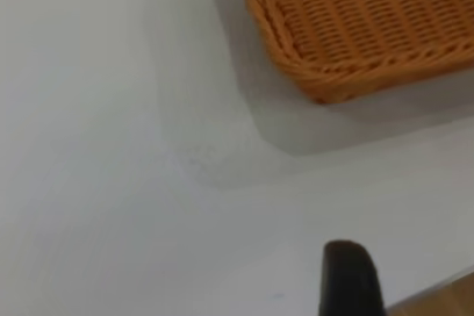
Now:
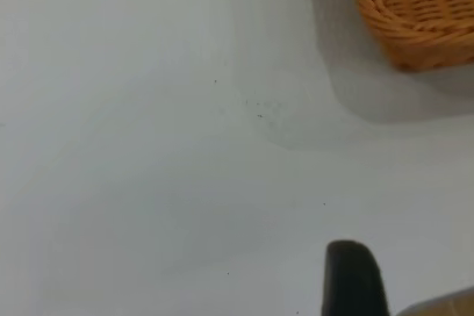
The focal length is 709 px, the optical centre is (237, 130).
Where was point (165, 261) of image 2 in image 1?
[114, 315]
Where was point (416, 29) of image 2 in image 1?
[323, 71]
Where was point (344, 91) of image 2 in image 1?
[267, 129]
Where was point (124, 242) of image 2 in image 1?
[72, 301]
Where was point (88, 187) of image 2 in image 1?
[31, 252]
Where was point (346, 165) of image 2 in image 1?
[277, 200]
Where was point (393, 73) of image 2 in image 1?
[310, 107]
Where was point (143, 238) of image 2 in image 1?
[90, 295]
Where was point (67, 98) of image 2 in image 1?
[1, 166]
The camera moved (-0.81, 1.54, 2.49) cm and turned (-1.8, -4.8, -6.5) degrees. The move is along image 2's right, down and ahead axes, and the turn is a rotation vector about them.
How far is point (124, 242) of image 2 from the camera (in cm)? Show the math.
Match in image 1: (72, 301)
Lens distortion: small
Corrected for the turn = (72, 301) rotated by (1.8, 4.8, 6.5) degrees = (118, 259)
Disparity in y = 259 - 242 = 17 px
Pixels from centre = 259 - 130 = 129 px
Depth = (focal length * move down - pixels from centre * move ahead) / disparity = (709 * 1.54 - 129 * 2.49) / 17 = (1091.86 - 321.21) / 17 = 770.65 / 17 = 45.3 cm
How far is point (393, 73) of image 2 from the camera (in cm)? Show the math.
Match in image 1: (310, 107)
Lens distortion: small
Corrected for the turn = (310, 107) rotated by (1.8, 4.8, 6.5) degrees = (374, 96)
Disparity in y = 96 - 73 = 23 px
Pixels from centre = 96 - 130 = -34 px
Depth = (focal length * move down - pixels from centre * move ahead) / disparity = (709 * 1.54 - (-34) * 2.49) / 23 = (1091.86 - (-84.66)) / 23 = 1176.52 / 23 = 51.2 cm
